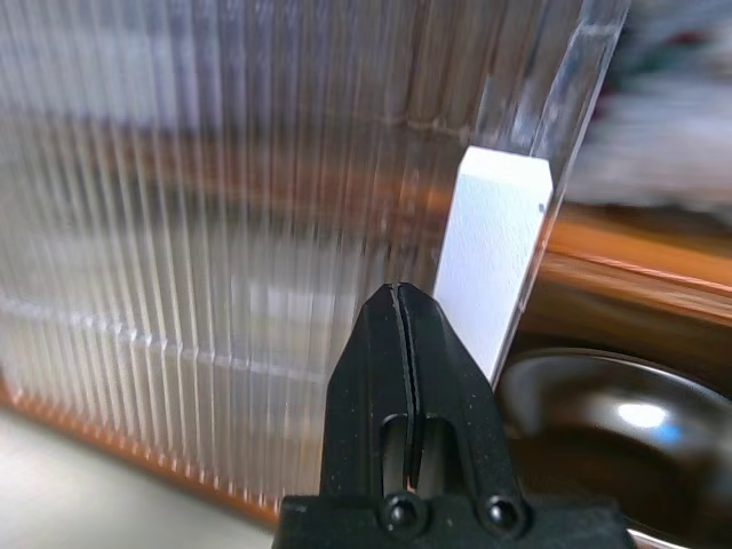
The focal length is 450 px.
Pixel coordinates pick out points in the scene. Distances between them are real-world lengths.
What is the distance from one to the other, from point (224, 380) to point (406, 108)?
0.199 metres

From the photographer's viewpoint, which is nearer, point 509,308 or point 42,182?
point 509,308

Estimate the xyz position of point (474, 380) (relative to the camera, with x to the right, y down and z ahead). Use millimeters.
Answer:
(19, 18, 75)

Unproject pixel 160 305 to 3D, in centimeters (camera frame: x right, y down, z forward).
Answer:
(-11.4, 1.9, 25.7)

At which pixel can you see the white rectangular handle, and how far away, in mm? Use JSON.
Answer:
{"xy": [488, 256], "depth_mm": 101}

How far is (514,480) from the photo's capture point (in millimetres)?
62

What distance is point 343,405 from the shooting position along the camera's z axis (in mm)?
73

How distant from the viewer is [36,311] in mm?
285

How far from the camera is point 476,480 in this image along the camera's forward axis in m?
0.061

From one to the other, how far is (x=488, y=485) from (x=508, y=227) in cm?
5.5

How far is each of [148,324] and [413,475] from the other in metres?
0.237

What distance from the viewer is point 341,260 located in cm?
18.8

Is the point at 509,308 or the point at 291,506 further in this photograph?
the point at 509,308

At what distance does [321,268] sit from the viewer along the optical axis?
195 mm

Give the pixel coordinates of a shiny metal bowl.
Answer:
(606,419)

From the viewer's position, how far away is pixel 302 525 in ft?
0.195

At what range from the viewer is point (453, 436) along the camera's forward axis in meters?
0.065

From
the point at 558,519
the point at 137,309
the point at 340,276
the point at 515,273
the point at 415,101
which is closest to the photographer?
the point at 558,519

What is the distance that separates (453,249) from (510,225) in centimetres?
1.5
